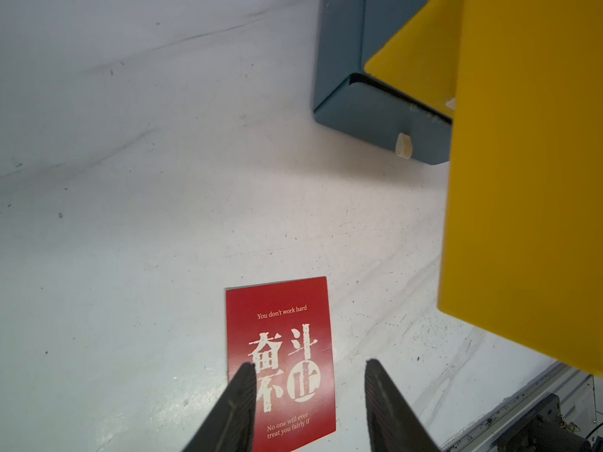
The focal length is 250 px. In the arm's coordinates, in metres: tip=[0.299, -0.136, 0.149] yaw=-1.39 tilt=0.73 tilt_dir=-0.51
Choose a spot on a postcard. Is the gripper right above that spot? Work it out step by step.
Postcard: pixel (280, 352)
Where the gripper would land: (225, 304)
Error right in the picture ≈ 0.050 m
Error up in the picture ≈ -0.045 m
Picture right, in the arm's axes = (cos(yaw), sin(yaw)) = (cos(-1.39), sin(-1.39)) = (0.180, -0.984)
Picture up, in the arm's axes = (-sin(yaw), cos(yaw)) = (0.984, 0.180)
Move = error right × picture right + error up × picture up = 0.050 × (0.180, -0.984) + (-0.045) × (0.984, 0.180) = (-0.035, -0.057) m
New position = tip + move = (0.299, -0.136) + (-0.035, -0.057) = (0.264, -0.193) m
Distance to move = √((-0.035)² + (-0.057)²) = 0.067 m
Lined up (within 0.02 m)? 0.067 ≥ 0.02, so no
